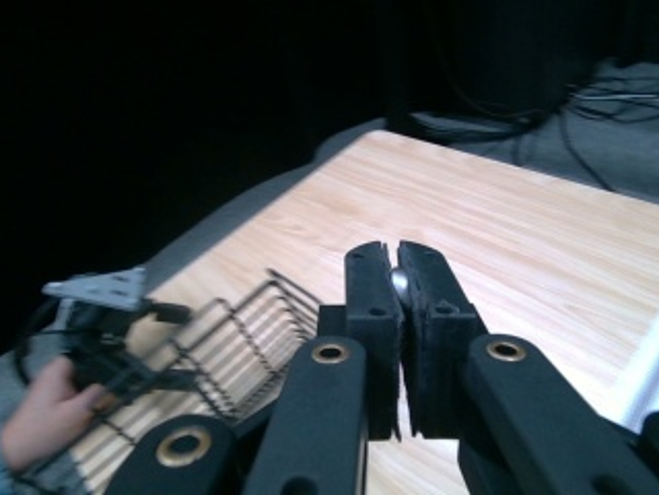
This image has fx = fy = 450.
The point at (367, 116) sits 67.8 in from the camera.
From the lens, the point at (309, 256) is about 22.2 in away.
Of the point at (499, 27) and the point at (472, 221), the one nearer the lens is the point at (472, 221).
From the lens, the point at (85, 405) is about 16.8 in away.
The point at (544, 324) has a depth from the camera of 16.1 in.
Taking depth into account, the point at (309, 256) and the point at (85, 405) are 11.0 in apart.
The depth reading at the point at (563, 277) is 17.4 in.
